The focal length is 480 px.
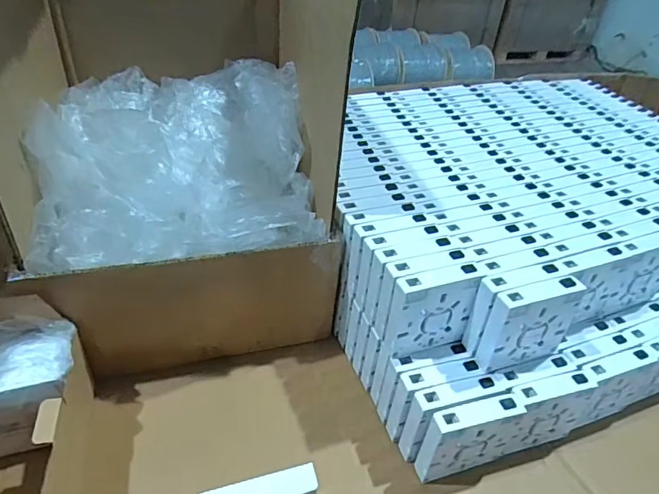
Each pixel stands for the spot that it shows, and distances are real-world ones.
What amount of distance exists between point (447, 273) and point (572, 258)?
0.445ft

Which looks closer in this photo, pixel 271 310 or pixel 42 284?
pixel 42 284

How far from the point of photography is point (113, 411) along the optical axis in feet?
1.573

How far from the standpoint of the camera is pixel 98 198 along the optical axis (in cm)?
44.3

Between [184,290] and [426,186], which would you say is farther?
[426,186]

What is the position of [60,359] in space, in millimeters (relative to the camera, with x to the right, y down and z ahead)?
(-231, 97, 408)

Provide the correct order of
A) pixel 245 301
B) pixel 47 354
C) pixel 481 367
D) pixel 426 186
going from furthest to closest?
pixel 426 186 → pixel 245 301 → pixel 481 367 → pixel 47 354

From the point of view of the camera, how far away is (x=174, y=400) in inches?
19.74

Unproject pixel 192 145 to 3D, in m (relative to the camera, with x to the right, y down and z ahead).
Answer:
(-0.147, -0.109, 0.512)

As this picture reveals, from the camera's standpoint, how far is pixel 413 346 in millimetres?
457

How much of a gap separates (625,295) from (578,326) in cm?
6.5

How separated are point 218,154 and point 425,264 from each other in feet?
0.823

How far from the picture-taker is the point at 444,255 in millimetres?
451

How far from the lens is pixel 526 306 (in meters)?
0.419

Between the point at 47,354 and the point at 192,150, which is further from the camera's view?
the point at 192,150

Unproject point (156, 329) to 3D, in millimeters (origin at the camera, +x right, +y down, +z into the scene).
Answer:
(-178, 86, 492)

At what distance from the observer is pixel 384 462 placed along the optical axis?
464 mm

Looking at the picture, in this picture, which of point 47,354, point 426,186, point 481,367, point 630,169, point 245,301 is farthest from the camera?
point 630,169

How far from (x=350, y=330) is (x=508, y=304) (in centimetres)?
19.0

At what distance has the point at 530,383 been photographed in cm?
44.9

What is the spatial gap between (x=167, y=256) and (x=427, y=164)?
33.2cm

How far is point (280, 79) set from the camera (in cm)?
56.2

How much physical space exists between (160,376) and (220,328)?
0.279 ft
